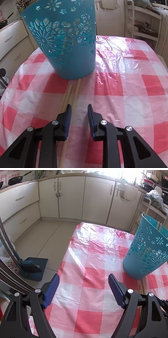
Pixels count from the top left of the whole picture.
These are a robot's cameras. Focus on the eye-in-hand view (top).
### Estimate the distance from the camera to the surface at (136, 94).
13.4 cm

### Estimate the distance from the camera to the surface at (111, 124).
7.5 cm

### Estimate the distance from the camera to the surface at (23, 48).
98.2 cm

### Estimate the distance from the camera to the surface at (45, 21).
7.2 cm

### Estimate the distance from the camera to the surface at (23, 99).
15.9 cm

